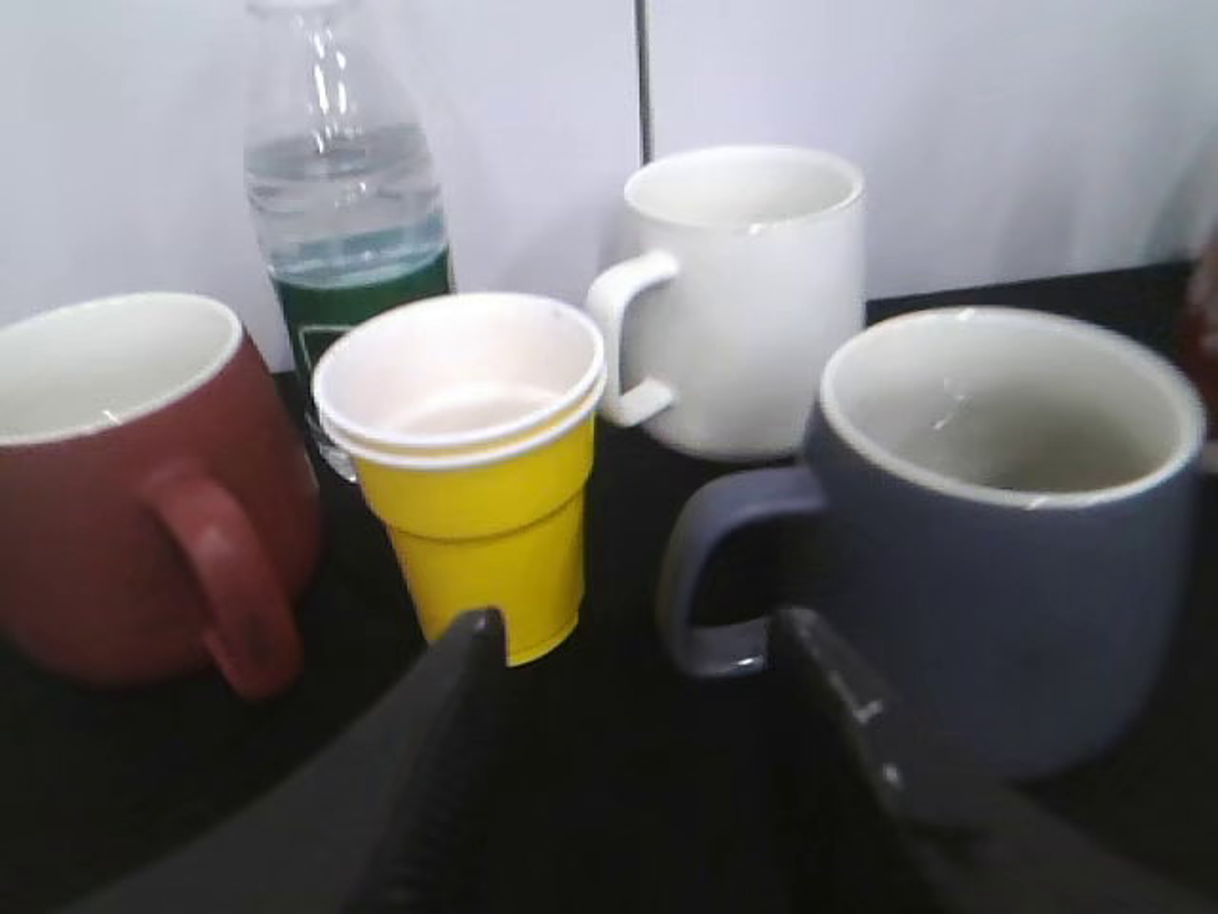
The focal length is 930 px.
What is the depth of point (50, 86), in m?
0.343
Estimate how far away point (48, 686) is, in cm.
26.8
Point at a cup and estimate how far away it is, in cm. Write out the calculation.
Pixel: (1009, 522)
Edge pixels: (791, 467), (1178, 592)
Apparent size = sqrt((1178 - 791)^2 + (592 - 467)^2) = 407 px
Actual size: about 8.8 cm
Distance = focal length * actual size / apparent size = 930 * 8.8 / 407 = 20.1 cm
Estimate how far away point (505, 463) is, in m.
0.222
